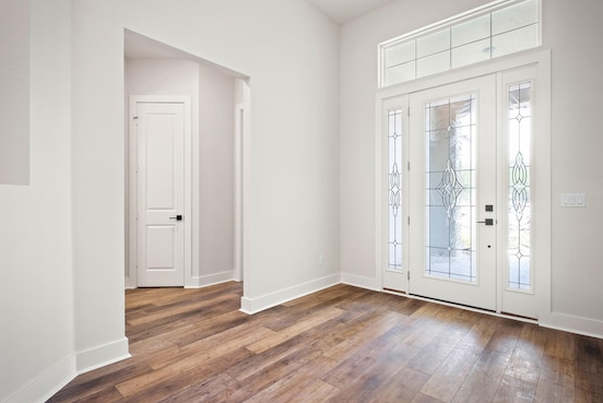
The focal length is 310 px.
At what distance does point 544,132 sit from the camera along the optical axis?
2.89 metres

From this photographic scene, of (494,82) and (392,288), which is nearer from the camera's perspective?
(494,82)

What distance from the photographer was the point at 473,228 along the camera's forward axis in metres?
3.37

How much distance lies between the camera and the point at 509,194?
3.13 metres

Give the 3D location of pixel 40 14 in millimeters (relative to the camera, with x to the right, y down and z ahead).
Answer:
(-1606, -1154, 1908)

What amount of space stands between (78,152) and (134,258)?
102 inches

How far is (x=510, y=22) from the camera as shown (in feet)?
10.4

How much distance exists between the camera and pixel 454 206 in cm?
349

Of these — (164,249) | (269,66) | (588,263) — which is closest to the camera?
(588,263)

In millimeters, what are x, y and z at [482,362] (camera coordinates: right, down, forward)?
(1342, 1189, 2309)

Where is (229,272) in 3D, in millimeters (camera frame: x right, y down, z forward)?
(-1089, 1079, 4755)

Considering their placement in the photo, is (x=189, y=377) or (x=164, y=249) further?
(x=164, y=249)

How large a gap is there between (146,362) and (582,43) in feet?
14.7

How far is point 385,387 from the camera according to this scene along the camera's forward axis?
2.02 metres

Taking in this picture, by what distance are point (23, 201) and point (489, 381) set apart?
309 cm

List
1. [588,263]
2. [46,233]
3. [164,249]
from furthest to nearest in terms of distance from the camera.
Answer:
[164,249] → [588,263] → [46,233]

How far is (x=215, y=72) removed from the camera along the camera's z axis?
4.56 m

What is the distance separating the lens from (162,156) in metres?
4.42

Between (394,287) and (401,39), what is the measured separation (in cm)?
318

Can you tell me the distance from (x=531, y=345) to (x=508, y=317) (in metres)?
0.61

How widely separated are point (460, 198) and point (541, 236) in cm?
81

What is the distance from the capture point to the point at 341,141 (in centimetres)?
451
